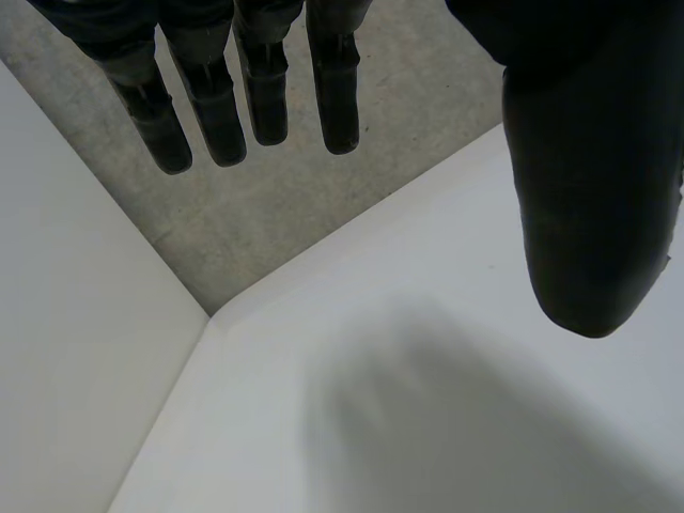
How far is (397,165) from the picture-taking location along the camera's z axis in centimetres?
62.1

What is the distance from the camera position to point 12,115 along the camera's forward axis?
48.9cm

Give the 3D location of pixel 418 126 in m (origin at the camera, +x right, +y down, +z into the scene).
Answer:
(0.109, -0.194, 0.609)

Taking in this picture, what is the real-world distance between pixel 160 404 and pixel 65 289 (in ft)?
0.486

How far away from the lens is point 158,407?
0.423 meters

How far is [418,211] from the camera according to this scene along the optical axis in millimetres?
481

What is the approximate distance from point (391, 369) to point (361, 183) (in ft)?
1.372

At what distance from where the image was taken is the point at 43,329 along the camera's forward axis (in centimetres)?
35.3

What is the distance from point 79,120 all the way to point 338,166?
361 millimetres

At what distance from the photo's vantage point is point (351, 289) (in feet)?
1.292

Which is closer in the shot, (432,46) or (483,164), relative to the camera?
(483,164)

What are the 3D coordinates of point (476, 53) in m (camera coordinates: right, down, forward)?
(0.188, -0.291, 0.588)

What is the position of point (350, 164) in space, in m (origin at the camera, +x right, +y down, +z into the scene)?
(0.010, -0.141, 0.616)

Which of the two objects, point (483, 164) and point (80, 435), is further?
point (483, 164)

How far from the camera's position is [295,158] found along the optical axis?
1.992 feet

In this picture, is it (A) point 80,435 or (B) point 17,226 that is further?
(B) point 17,226

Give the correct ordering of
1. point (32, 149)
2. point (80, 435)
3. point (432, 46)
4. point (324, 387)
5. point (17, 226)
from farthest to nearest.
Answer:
1. point (432, 46)
2. point (32, 149)
3. point (17, 226)
4. point (80, 435)
5. point (324, 387)

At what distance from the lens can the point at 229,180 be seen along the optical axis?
1.995ft

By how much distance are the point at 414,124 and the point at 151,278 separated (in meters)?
0.426

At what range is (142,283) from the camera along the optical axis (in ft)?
1.753

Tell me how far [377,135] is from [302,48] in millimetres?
155

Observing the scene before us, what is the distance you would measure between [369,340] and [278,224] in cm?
37.7

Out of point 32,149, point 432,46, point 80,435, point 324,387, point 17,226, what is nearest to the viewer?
point 324,387
